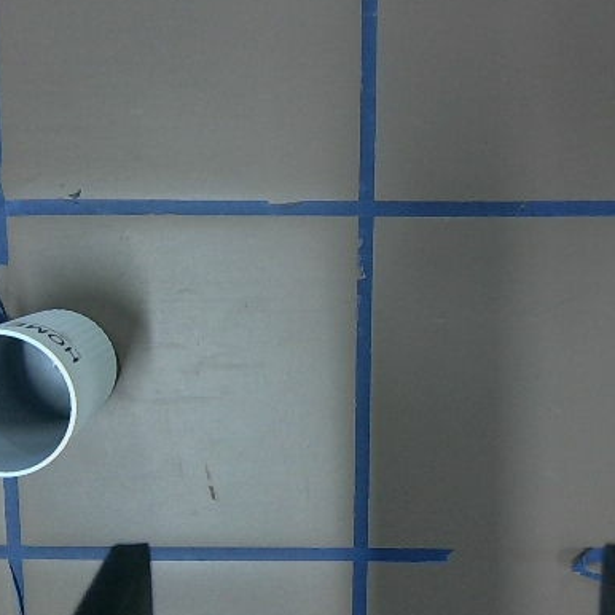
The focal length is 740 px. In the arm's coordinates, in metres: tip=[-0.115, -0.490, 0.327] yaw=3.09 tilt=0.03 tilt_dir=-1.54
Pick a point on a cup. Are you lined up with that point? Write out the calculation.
Cup: at (10, 389)
Going straight down, the gripper lands at: (337, 340)
Offset right in the image ≈ -0.215 m
Offset up in the image ≈ -0.027 m
Image right, in the arm's axes = (cos(yaw), sin(yaw)) = (cos(3.09), sin(3.09)) = (-0.999, 0.052)
Image up, in the arm's axes = (-sin(yaw), cos(yaw)) = (-0.052, -0.999)
Move = offset right × image right + offset up × image up = -0.215 × (-0.999, 0.052) + (-0.027) × (-0.052, -0.999) = (0.216, 0.016) m
New position = tip + move = (-0.115, -0.490) + (0.216, 0.016) = (0.101, -0.474) m
Length of the move = √(0.216² + 0.016²) = 0.217 m
Lined up (within 0.02 m)? 0.217 ≥ 0.02, so no
